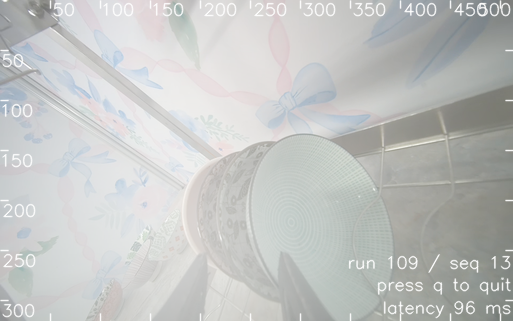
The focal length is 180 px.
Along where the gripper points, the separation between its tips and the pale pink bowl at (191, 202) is 3.3in.
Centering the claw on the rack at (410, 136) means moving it 6.3in to the right and 1.2in up.
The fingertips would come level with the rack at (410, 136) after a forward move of 3.8in.
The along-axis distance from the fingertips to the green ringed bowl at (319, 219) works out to 1.8in.
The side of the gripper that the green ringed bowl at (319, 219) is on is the right.
